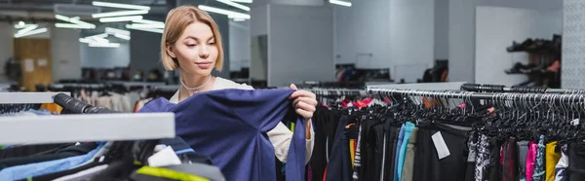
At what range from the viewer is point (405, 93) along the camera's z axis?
2.99 metres

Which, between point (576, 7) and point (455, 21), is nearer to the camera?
point (576, 7)

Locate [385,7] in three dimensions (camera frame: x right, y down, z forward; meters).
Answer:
(1.66, -1.49, 9.76)

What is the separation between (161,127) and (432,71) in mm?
7170

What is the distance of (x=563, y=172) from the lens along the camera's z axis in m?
1.94

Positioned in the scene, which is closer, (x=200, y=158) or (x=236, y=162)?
(x=200, y=158)

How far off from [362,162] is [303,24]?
13.7 ft

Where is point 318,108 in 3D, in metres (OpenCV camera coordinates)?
(0.16, 0.11, 3.38)

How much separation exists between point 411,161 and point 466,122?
32cm

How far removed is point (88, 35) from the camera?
1398 cm

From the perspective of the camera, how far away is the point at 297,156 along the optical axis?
159 centimetres

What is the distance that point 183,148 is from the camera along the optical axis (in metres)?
1.12

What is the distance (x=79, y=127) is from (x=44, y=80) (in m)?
13.7

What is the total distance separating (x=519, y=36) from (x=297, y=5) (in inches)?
104

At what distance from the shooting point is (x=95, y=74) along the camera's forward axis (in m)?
14.8

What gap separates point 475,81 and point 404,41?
4074mm

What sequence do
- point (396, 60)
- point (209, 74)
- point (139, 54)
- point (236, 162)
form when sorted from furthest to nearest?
point (139, 54)
point (396, 60)
point (209, 74)
point (236, 162)

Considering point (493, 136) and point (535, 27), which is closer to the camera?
point (493, 136)

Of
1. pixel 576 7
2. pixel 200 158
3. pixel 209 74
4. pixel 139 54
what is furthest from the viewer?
pixel 139 54

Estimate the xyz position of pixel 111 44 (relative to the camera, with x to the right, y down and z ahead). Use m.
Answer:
(-4.91, -1.26, 14.84)

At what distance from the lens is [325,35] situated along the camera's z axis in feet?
23.0

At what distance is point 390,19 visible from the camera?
9.63 meters

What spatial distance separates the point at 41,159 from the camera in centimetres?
109
